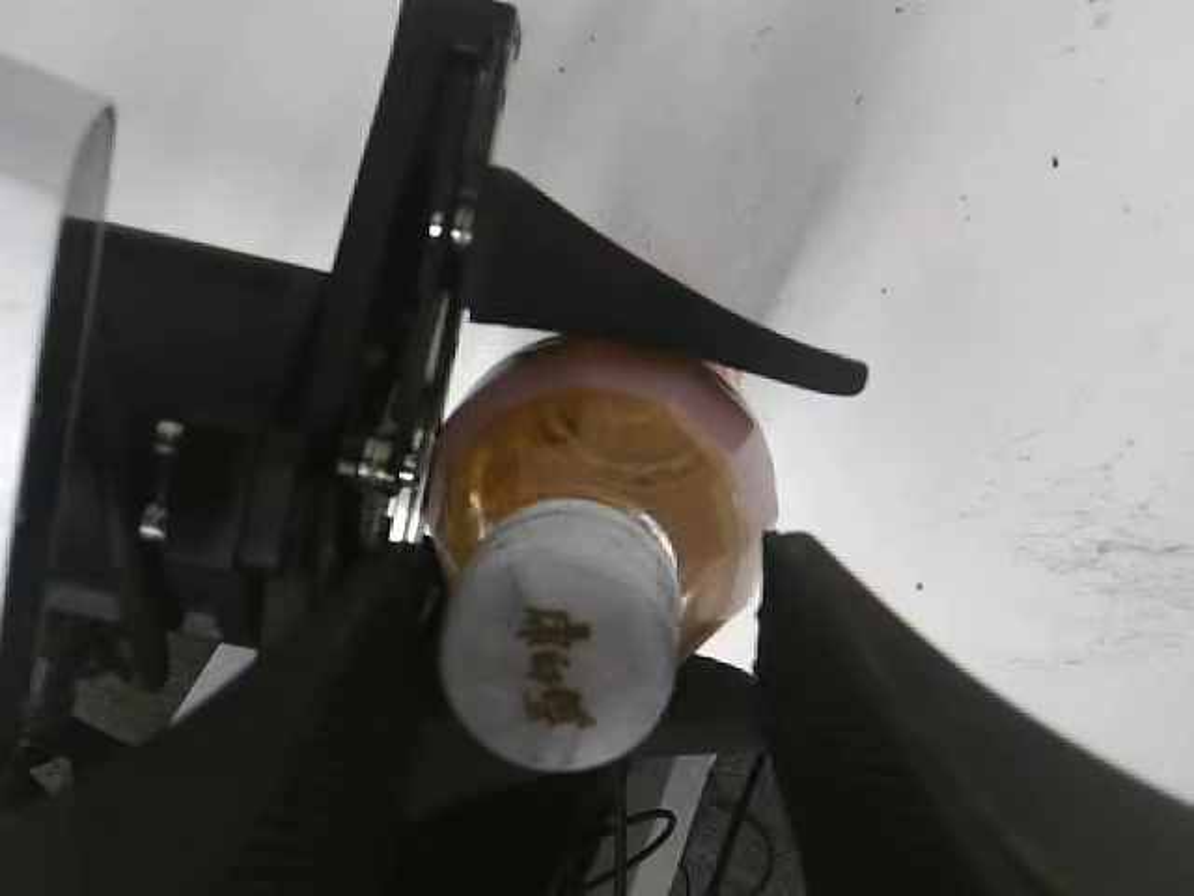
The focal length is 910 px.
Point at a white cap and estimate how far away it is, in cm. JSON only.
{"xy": [562, 620], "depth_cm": 10.7}
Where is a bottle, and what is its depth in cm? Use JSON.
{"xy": [603, 480], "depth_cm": 14.0}
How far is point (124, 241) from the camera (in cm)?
13.7
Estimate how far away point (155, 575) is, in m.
0.135
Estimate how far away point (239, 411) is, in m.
0.128
